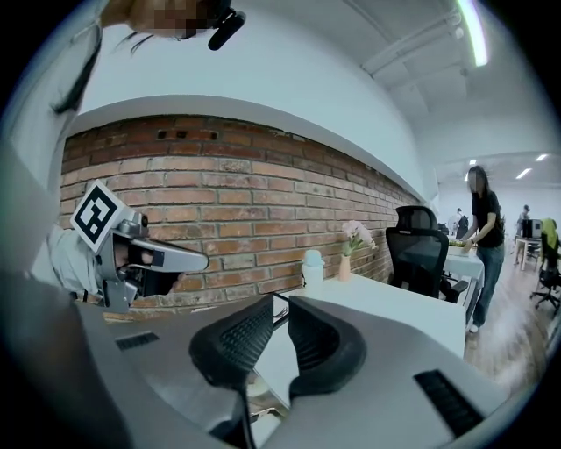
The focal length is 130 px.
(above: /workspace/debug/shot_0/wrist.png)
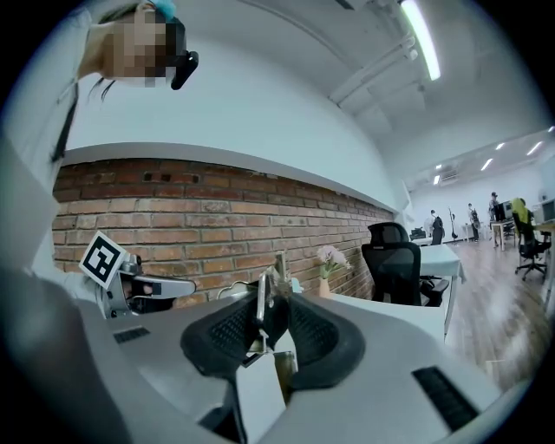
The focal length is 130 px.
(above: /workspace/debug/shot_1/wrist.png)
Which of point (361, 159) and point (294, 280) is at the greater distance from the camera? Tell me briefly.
Measured from the camera, the farther of point (361, 159) and point (294, 280) is point (361, 159).

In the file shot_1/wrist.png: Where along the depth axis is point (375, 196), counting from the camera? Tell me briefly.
In camera coordinates, point (375, 196) has a depth of 112.9 centimeters.

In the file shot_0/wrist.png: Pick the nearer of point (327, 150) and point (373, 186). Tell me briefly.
Looking at point (327, 150) and point (373, 186), the camera sits closer to point (327, 150).

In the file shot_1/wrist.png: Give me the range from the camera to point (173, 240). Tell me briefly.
In camera coordinates, point (173, 240) has a depth of 38.7 centimeters.

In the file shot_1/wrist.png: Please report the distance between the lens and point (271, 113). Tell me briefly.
Point (271, 113) sits 56.7 centimeters from the camera.

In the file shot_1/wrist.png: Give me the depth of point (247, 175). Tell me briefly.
The depth of point (247, 175) is 58.5 centimeters.

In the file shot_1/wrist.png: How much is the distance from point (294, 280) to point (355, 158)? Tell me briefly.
The estimated distance from point (355, 158) to point (294, 280) is 118.9 centimeters.

